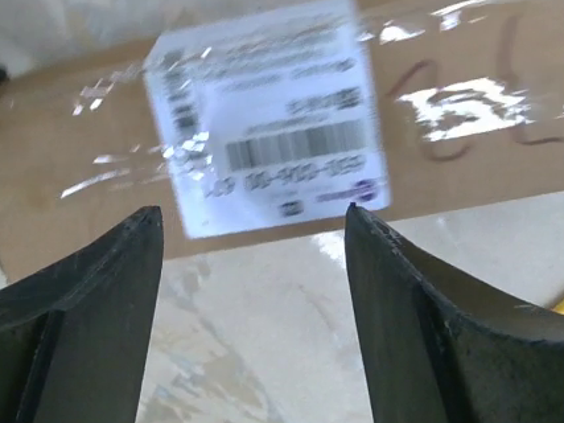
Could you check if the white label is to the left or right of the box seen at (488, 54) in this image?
left
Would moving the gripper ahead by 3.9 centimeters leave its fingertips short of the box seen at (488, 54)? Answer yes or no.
yes
